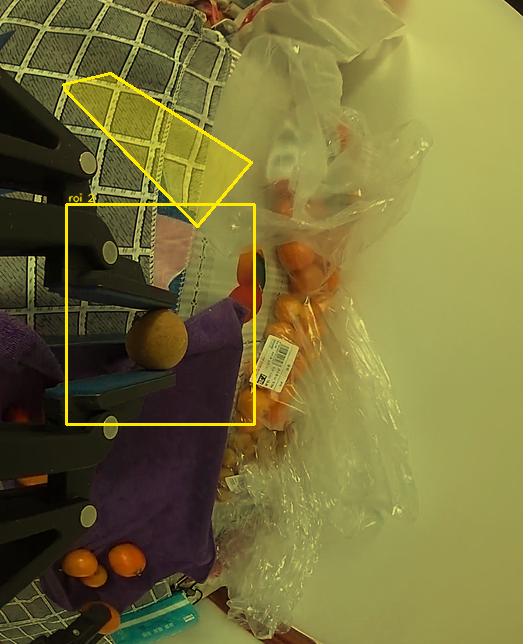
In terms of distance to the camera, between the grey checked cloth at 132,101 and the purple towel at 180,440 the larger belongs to the purple towel.
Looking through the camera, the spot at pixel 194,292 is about 10 inches away.
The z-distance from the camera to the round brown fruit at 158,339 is 4 inches.
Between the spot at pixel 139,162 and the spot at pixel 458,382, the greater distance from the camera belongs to the spot at pixel 458,382.
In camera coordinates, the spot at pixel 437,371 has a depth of 12 inches.
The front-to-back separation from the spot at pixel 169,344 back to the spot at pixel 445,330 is 7 inches.
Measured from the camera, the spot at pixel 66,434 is 2 inches away.
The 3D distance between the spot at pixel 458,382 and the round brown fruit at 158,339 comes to 13 inches.
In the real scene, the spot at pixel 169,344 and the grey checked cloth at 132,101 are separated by 7 inches, point to point.
